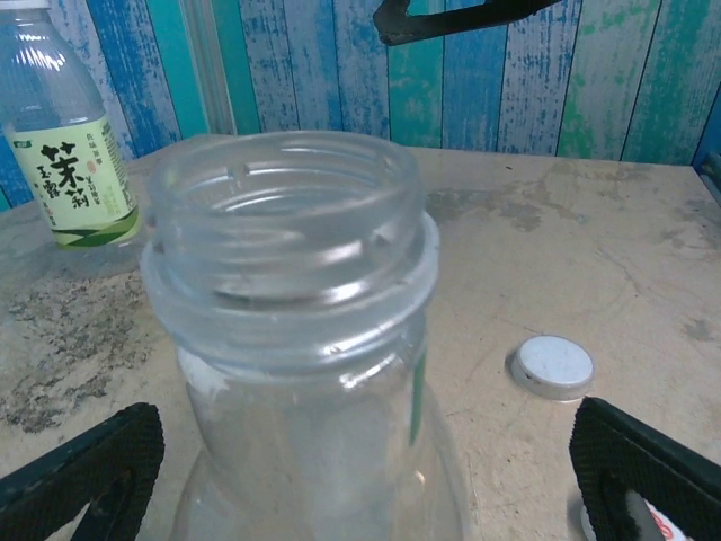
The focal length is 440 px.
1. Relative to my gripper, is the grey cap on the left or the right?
Right, that's it.
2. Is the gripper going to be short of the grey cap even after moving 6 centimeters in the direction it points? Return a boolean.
true
